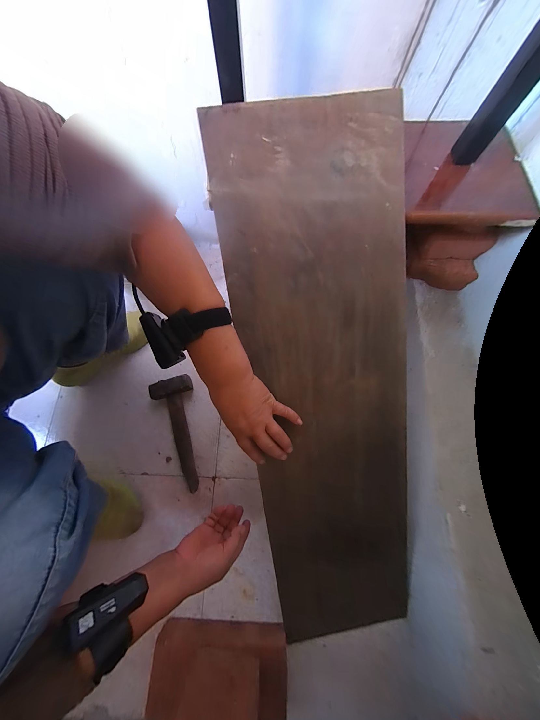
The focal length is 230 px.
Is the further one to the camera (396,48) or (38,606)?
(396,48)

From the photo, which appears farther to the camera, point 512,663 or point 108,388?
point 108,388

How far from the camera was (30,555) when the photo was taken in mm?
185

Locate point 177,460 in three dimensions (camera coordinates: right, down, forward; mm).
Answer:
(-211, 229, 525)

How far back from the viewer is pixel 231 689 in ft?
1.125

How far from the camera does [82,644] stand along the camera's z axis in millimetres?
219

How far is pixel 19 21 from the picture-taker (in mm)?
362

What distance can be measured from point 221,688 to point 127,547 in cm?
26.9

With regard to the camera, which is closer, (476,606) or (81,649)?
(81,649)

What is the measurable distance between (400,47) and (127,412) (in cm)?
78.6

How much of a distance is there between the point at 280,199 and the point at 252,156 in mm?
60

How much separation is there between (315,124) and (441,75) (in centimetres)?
23.6

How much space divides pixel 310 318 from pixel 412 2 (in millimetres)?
394

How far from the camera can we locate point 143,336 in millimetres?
576

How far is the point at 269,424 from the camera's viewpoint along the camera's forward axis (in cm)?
32.0

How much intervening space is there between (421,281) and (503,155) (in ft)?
0.675

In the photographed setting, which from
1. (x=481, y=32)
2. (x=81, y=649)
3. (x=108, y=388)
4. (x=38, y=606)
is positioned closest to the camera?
(x=38, y=606)

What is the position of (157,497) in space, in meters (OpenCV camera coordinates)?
(-0.248, 0.304, 0.510)

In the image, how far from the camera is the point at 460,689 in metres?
0.320

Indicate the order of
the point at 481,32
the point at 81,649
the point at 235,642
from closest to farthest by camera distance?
the point at 81,649 < the point at 481,32 < the point at 235,642

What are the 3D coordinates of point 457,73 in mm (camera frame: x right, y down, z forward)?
(274, -420, 337)

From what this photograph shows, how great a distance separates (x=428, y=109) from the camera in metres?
0.374

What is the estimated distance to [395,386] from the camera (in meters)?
0.366
